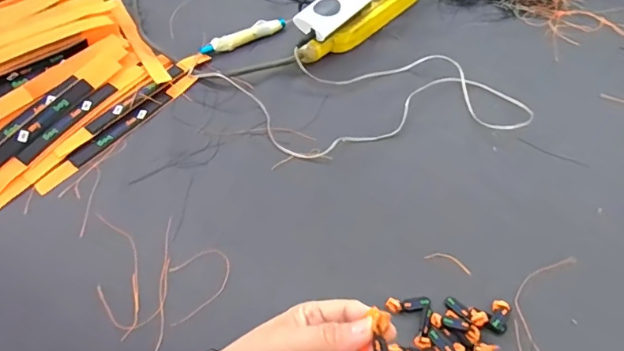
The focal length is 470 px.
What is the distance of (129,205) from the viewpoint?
0.490 metres

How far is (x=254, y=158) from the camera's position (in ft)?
1.729

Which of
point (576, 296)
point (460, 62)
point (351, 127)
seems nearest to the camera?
point (576, 296)

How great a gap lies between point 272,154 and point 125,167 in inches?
6.39

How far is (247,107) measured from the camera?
1.871 feet

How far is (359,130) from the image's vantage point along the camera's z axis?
0.542 metres

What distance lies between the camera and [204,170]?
0.519 m

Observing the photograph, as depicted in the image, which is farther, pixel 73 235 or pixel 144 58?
pixel 144 58

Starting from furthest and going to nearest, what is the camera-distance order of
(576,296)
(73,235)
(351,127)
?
(351,127) > (73,235) > (576,296)

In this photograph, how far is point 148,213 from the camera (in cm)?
48.2

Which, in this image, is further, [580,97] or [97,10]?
[97,10]

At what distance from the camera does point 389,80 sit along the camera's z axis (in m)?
0.583

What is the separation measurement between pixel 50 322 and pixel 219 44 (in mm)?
382

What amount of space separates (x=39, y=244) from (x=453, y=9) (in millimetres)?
587

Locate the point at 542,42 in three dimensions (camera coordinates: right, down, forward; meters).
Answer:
(0.297, -0.172, 0.610)

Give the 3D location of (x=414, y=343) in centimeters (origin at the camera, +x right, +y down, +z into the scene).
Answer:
(8.7, 14.3, 40.4)

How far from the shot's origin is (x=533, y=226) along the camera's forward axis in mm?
479

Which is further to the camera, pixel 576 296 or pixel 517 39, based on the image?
pixel 517 39

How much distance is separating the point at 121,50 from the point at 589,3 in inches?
24.90

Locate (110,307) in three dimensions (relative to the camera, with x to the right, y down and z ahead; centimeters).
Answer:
(-18.4, 12.0, 43.1)

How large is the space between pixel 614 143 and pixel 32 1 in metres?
0.725

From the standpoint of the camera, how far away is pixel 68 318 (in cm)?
42.5

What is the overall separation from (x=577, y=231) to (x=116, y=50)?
1.895ft
